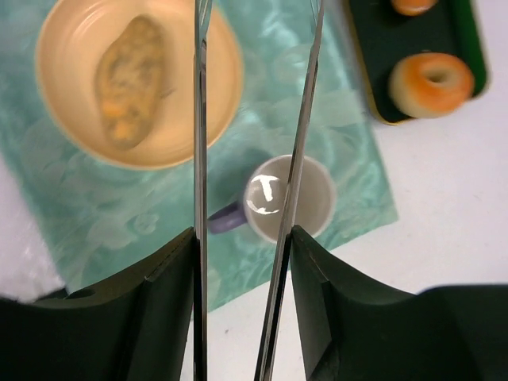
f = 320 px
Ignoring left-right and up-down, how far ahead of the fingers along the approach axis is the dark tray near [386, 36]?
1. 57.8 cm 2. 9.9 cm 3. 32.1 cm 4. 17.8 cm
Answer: 3
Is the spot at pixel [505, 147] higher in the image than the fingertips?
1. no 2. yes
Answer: 2
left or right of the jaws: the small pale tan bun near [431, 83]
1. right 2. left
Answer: 1
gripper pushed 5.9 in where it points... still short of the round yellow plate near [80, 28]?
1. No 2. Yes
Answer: 2
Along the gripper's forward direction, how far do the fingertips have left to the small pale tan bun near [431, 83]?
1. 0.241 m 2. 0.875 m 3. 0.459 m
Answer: 1
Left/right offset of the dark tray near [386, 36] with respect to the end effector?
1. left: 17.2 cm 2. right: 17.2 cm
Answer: 2
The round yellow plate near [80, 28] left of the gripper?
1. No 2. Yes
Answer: 2
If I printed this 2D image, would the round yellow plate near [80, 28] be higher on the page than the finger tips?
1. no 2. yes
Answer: 2
